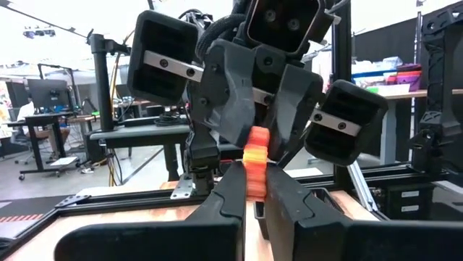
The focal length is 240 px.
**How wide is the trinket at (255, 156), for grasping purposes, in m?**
0.010 m

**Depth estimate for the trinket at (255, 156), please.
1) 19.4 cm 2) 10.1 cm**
2

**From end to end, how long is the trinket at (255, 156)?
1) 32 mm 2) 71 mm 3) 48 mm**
1

